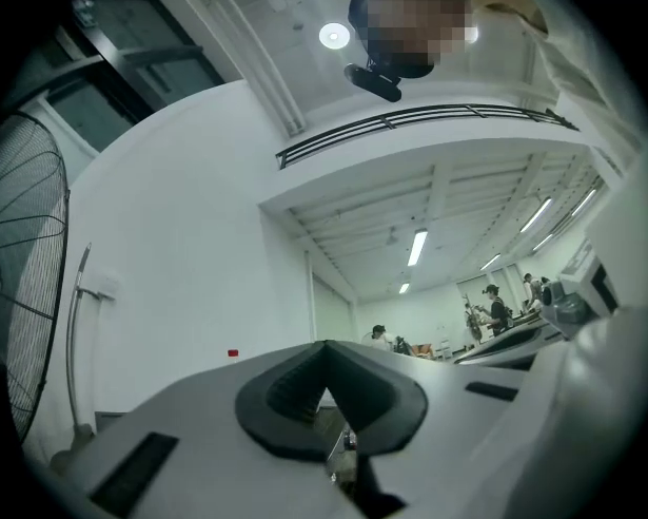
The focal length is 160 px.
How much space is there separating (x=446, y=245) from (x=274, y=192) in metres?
3.793

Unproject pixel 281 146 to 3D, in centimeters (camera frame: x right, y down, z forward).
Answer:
(-80.2, -218.6, 260.5)

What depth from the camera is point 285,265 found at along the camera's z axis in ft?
5.878

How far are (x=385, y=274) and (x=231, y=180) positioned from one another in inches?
167.73

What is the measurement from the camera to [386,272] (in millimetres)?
4280

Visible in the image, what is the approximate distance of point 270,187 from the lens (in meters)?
1.568

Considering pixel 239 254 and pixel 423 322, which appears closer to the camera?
pixel 239 254

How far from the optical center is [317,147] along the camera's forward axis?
1.927m

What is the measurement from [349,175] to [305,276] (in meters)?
1.472

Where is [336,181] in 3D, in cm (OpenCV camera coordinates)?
(12.1, -73.0, 139.8)

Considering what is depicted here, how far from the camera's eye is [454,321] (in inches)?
177.80

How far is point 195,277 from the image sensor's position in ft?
2.438

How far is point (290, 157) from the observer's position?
6.932 ft

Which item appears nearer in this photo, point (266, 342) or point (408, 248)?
point (266, 342)

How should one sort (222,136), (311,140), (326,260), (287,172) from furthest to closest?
(326,260)
(311,140)
(287,172)
(222,136)

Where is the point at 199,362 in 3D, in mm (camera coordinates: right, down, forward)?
(-650, 543, 612)

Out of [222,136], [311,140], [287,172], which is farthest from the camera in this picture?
[311,140]

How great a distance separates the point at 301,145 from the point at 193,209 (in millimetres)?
2062

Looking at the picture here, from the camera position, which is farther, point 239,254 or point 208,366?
point 239,254

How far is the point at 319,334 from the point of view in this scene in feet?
8.297

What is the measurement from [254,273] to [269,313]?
14.70 inches

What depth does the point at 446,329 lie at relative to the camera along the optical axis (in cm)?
451.8

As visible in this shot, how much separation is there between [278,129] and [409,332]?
695.7 centimetres
